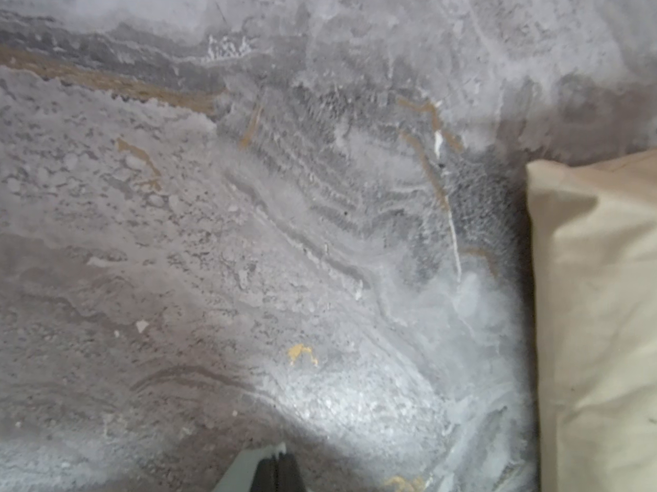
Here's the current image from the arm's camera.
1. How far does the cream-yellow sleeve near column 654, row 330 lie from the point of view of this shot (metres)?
About 0.111m
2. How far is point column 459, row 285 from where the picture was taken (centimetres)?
About 13.6cm
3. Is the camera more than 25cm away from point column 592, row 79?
No
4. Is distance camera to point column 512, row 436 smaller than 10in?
Yes
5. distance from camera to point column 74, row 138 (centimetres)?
About 8.9cm
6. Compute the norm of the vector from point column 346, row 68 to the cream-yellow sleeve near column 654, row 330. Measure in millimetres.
About 112mm
